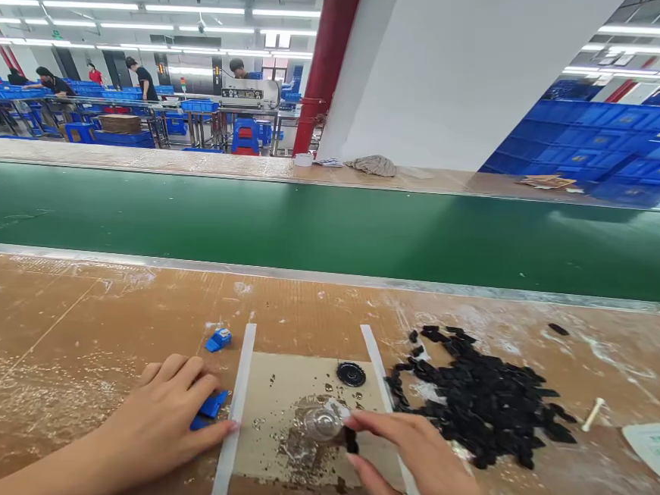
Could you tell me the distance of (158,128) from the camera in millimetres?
2940

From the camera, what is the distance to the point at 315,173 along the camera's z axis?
1.088m

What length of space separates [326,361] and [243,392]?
0.121 meters

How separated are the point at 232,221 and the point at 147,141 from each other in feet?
9.854

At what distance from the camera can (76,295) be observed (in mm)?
303

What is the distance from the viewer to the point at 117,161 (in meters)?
0.828

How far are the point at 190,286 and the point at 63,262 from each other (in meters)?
0.277

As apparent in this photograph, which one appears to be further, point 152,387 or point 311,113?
point 311,113

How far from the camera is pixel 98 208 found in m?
0.596

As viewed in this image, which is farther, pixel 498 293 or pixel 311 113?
pixel 311 113

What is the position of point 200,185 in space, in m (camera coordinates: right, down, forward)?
(-0.543, -0.357, 0.928)

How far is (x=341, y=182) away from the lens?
41.78 inches

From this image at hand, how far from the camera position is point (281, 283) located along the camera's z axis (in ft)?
1.470

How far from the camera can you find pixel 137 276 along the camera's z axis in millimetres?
369

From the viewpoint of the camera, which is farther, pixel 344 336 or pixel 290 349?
pixel 344 336

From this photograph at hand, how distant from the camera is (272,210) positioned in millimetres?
1618

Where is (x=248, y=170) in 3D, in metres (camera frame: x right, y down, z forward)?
(-0.336, -0.427, 0.957)

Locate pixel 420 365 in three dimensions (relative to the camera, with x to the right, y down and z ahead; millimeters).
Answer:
(114, 212, 384)

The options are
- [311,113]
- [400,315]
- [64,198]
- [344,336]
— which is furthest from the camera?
[311,113]

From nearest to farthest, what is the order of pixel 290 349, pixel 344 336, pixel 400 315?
1. pixel 290 349
2. pixel 344 336
3. pixel 400 315

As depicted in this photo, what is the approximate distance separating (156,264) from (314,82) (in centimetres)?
181.7

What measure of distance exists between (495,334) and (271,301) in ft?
1.200

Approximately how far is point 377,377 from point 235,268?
1.027ft
